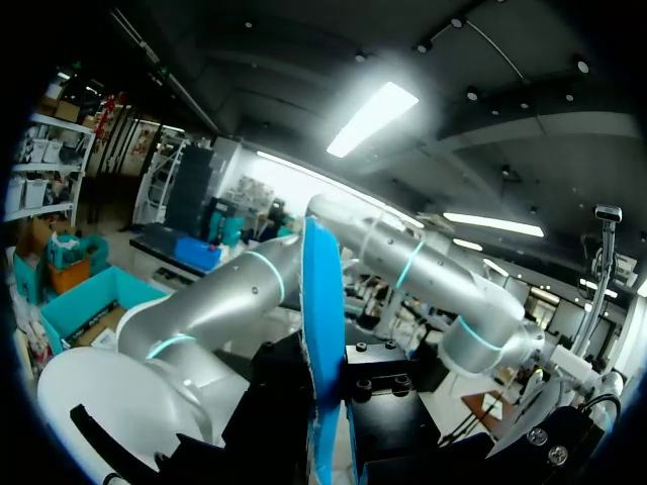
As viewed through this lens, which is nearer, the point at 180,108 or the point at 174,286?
the point at 174,286

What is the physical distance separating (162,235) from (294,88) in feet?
9.054

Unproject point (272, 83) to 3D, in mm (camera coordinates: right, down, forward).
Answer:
(-901, -2604, 2536)

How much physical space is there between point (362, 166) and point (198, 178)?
332.4 centimetres

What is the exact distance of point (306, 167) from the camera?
4.591 m

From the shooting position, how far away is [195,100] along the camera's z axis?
2.568 metres

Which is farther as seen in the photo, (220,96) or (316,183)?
(316,183)

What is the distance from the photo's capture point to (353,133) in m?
2.219

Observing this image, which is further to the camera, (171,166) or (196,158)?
(171,166)

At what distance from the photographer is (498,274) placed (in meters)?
4.737

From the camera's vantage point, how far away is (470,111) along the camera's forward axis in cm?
163.1

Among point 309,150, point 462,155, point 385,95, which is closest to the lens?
point 385,95

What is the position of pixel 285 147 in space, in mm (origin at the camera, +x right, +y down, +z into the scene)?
(-1005, -2318, 4423)

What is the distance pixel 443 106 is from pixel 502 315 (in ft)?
8.466

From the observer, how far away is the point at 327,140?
157.33 inches

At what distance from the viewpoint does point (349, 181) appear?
4749 mm

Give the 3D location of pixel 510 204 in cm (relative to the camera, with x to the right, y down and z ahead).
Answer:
(312.8, -76.3, 267.0)

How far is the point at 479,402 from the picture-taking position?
0.784 meters

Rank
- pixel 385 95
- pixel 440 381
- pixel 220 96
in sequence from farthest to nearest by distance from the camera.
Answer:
pixel 220 96, pixel 440 381, pixel 385 95

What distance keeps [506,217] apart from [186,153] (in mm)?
5170

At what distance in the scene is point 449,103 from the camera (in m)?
1.738

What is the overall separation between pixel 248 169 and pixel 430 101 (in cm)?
404.0

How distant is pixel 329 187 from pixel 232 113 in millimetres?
2909
